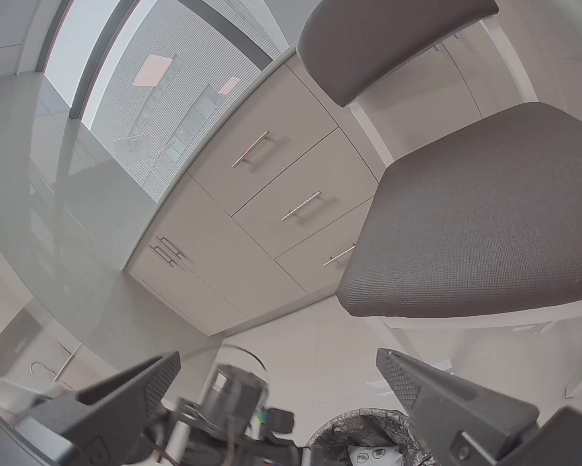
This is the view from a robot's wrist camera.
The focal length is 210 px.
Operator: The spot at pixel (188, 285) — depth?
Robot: 933 mm.
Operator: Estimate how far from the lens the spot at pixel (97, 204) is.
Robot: 981 mm.
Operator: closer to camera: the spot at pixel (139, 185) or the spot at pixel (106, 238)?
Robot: The spot at pixel (106, 238).
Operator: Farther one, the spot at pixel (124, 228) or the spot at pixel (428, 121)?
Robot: The spot at pixel (124, 228).
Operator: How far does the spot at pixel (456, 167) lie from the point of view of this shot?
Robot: 243 mm.
